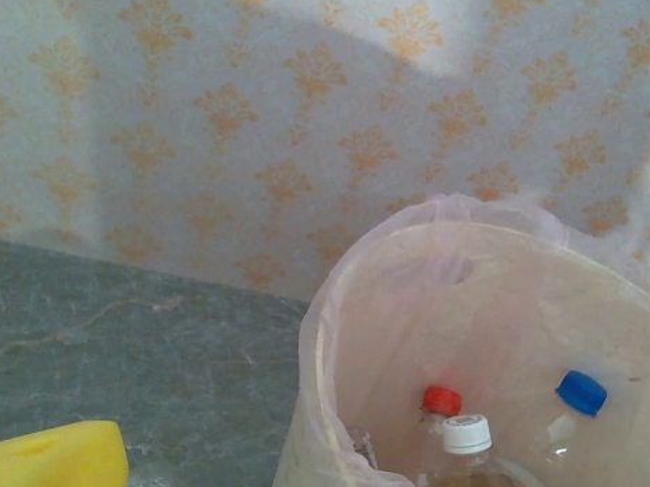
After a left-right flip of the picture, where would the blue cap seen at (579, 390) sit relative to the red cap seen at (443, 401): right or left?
Left

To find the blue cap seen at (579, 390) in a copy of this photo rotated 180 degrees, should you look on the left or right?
Left

